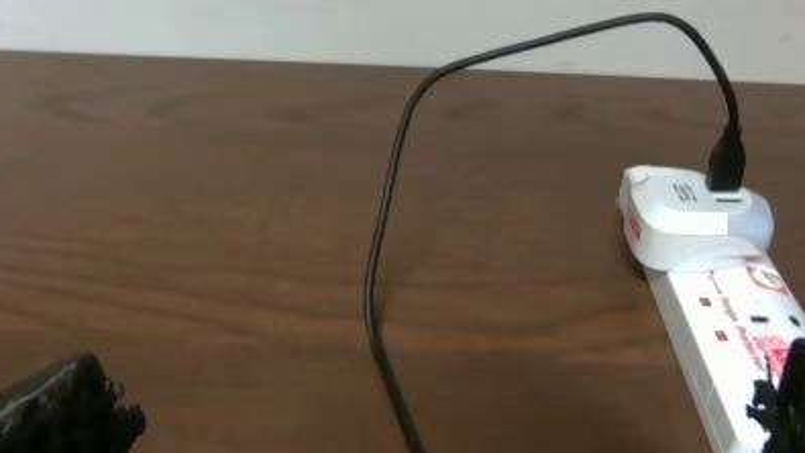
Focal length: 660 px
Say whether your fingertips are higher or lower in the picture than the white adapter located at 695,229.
lower
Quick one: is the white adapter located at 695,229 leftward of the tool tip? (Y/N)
N
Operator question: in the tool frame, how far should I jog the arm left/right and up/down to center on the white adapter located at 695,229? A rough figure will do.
13 centimetres right, then 9 centimetres down
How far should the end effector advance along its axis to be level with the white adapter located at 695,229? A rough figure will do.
22 centimetres
